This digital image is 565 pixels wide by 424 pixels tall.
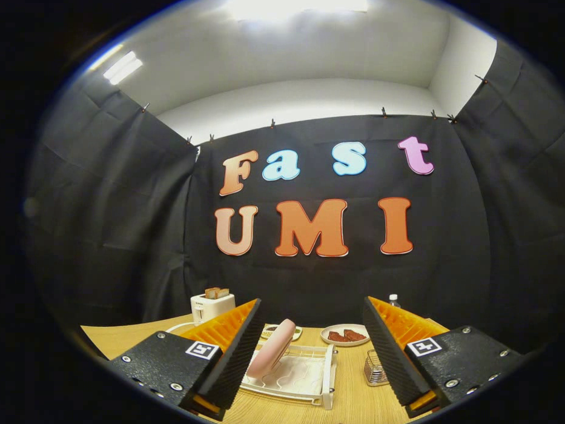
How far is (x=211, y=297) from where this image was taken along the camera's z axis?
0.649 metres

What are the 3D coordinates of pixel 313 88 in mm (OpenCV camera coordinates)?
(231, -1305, 1463)

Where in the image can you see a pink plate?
(274, 355)

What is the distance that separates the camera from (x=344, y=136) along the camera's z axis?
1005 mm

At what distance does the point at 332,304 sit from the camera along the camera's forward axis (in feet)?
2.410

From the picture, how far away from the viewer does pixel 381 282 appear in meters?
0.699

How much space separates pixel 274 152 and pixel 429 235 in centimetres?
95.3

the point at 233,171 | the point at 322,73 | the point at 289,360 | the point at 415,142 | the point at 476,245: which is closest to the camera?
the point at 289,360

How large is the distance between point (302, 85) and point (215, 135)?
97.2 cm

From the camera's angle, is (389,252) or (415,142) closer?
(389,252)

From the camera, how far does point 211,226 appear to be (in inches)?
42.19

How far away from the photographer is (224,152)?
1.247m

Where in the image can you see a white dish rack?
(306,380)

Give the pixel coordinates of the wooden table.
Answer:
(118, 339)

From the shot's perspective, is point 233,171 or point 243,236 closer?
point 243,236

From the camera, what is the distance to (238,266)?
3.075 feet

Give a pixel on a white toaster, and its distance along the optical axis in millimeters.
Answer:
(211, 306), 582 millimeters

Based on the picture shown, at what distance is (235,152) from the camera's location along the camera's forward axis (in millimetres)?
1213

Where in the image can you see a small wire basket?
(375, 370)

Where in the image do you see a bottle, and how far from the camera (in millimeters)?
(393, 300), 533 millimeters

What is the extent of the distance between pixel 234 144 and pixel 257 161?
0.283 metres

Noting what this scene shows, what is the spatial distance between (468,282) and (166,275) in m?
1.528

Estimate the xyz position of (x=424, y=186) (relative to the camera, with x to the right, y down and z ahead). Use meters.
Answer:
(0.671, -0.152, 0.769)
